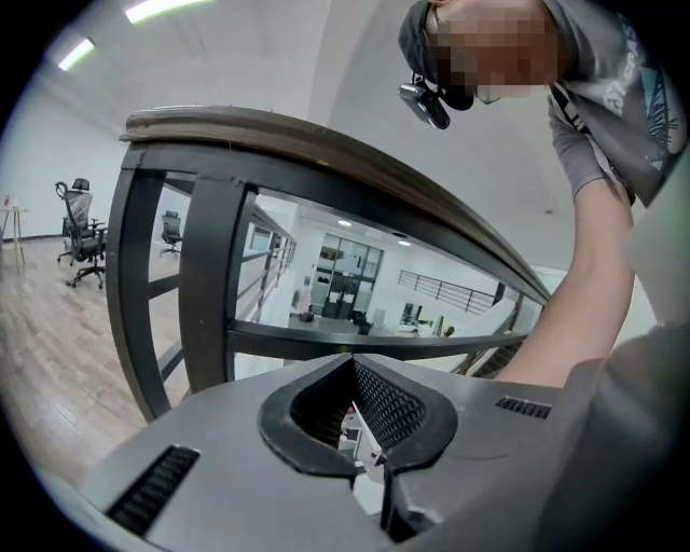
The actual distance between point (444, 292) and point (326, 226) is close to 21 ft.
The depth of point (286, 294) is 8 ft.
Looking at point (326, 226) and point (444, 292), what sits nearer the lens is point (444, 292).
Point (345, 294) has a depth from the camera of 30 ft.
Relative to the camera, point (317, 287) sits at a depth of 28 ft.
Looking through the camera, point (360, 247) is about 29 ft away.
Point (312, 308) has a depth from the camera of 28 ft.
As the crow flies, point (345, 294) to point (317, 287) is 5 ft.
